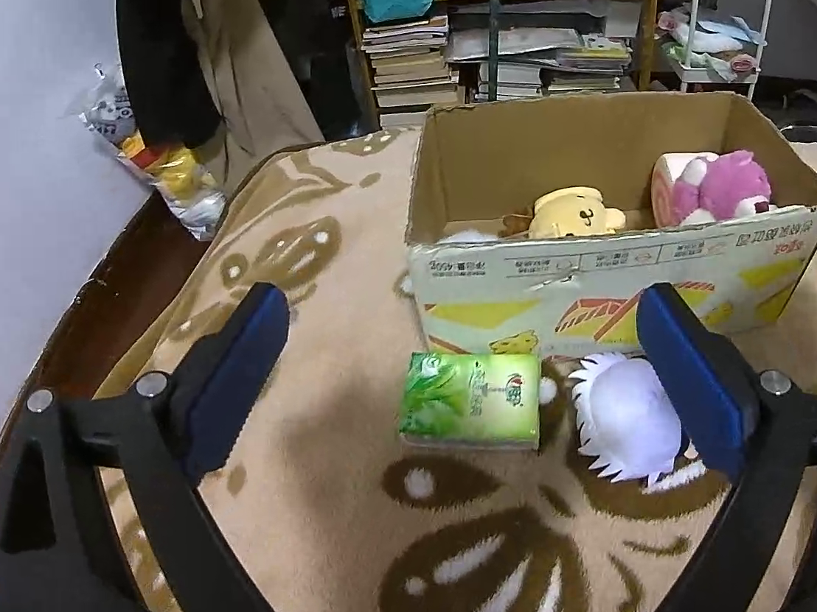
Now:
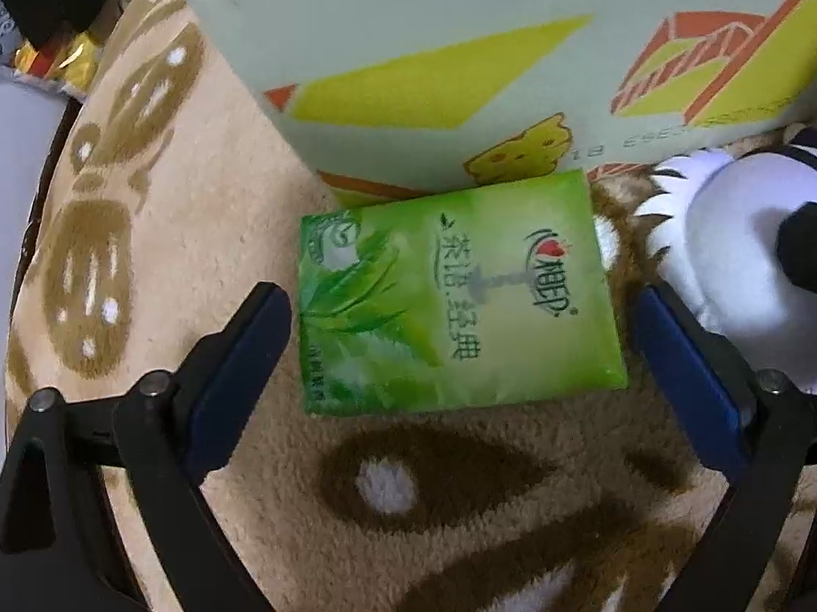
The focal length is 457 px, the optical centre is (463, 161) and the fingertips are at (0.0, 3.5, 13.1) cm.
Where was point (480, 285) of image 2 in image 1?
[486, 390]
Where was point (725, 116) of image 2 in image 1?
[617, 339]
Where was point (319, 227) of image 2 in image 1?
[421, 358]
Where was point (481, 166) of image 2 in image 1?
[497, 345]
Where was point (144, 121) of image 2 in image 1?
[294, 272]
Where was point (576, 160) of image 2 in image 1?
[540, 349]
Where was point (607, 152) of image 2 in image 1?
[555, 349]
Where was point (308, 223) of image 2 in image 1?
[415, 355]
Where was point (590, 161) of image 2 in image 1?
[547, 351]
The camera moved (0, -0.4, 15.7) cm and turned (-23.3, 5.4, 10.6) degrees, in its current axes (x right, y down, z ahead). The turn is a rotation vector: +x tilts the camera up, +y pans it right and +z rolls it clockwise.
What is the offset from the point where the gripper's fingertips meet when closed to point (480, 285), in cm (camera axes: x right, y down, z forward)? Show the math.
In image 1: (486, 390)
Lens distortion: too large to triangulate
Depth ≈ 9.6 cm
Right of the camera = (x − centre x) × depth ÷ focal length = (480 − 463) × 9.6 ÷ 457 = 0.4 cm
Down from the camera = (y − centre y) × depth ÷ focal length = (285 − 161) × 9.6 ÷ 457 = 2.6 cm
From the fingertips = (right, down, depth) − fingertips = (0.4, 2.6, 9.6) − (0.0, 3.5, 13.1) = (0.4, -0.9, -3.5) cm
Between the fingers? maybe
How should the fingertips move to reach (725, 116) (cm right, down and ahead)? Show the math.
In image 1: (617, 339)
Lens distortion: large, but it has little effect on this depth
Corrected for the turn = (617, 339) rotated by (23.3, -5.4, -10.6) degrees = (574, 119)
Parallax in x = 574 − 725 = -151 px
Pixels from centre = 574 − 463 = 111 px
Depth = (focal length × move right − pixels from centre × move ahead) ÷ parallax = (457 × 0 − 111 × 15.7) ÷ (-151) = (0 − 1742.7) ÷ (-151) = -1742.7 ÷ (-151) = 11.5 cm
Right of the camera ≈ 7.5 cm
Down from the camera ≈ -1.3 cm
From the fingertips = (right, down, depth) − fingertips = (7.5, -1.3, 11.5) − (0.0, 3.5, 13.1) = (7.5, -4.8, -1.6) cm
Between the fingers? no
